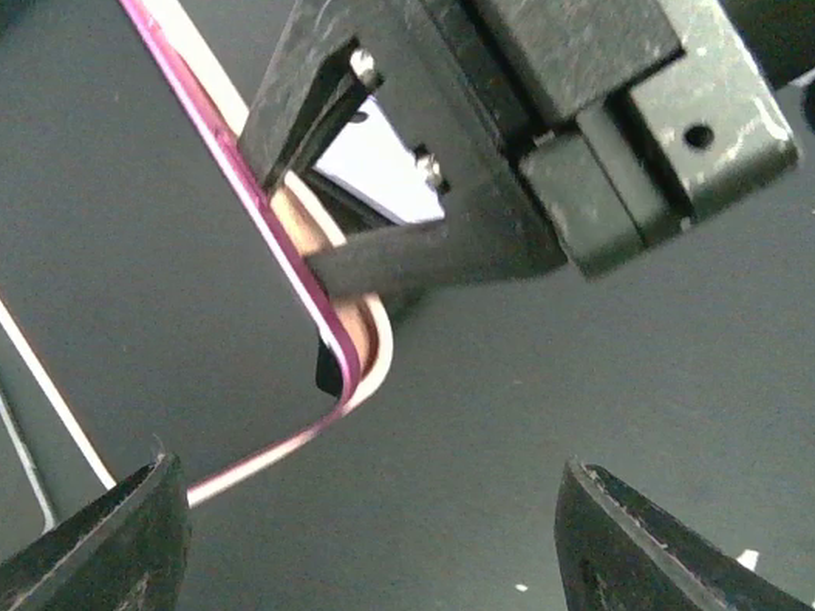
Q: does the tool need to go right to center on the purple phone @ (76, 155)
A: no
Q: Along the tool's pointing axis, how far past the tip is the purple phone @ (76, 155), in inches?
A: 2.1
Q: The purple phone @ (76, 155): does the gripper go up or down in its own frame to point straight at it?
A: up
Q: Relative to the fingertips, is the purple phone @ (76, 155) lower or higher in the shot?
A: higher
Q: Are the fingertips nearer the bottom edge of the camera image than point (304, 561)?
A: no
